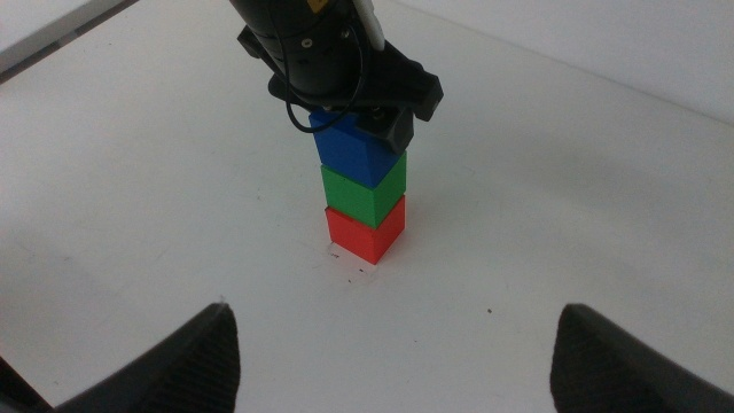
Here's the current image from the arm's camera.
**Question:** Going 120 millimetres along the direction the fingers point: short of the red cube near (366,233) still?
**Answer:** Yes.

